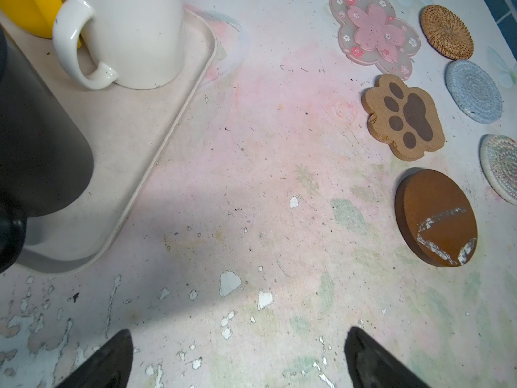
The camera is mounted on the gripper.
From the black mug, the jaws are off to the right as seen in the photo.
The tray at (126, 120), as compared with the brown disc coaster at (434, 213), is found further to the left in the image.
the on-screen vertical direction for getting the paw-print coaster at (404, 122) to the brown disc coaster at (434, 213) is down
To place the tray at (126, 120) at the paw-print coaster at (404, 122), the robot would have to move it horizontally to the right in the image.
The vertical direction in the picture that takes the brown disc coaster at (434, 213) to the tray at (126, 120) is up.
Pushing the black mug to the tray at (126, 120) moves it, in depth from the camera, farther
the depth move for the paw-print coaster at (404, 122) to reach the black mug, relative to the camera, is closer
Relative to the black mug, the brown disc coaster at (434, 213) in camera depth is farther.
